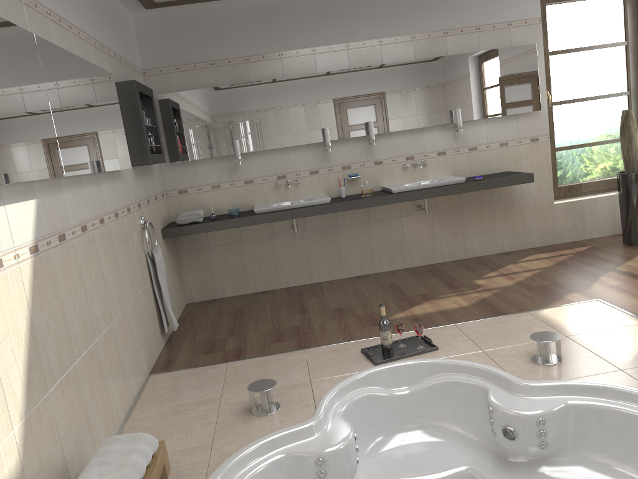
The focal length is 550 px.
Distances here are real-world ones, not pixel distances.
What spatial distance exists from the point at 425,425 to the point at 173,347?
1907mm

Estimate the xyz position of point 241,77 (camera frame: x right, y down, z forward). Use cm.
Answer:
(-69, -144, 491)

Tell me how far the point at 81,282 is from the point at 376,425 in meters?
1.71

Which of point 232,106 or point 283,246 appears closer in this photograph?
point 232,106

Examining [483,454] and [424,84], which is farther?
[424,84]

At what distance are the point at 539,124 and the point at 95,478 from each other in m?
4.75

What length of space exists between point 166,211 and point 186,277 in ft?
2.16

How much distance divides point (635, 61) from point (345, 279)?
3533 mm

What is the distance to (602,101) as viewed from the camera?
544cm

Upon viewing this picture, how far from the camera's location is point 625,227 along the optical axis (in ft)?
16.3

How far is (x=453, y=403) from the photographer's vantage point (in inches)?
119

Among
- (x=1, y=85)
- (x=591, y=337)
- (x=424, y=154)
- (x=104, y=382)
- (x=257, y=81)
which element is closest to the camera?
(x=1, y=85)

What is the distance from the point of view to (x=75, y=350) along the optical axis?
2.43 meters

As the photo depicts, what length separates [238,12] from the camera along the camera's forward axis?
4.83 meters

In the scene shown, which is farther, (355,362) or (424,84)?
(424,84)

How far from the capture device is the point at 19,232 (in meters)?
2.08

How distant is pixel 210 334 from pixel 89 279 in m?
1.55

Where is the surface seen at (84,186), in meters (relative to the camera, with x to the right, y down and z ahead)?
(-1.22, -0.28, 2.88)

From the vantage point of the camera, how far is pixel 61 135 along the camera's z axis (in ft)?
8.01

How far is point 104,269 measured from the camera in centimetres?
299

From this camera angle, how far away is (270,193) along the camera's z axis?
510cm

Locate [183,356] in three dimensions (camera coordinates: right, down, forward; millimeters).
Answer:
(-926, 798, 3776)

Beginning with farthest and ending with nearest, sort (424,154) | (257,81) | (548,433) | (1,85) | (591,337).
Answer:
(424,154) > (257,81) > (591,337) > (548,433) > (1,85)
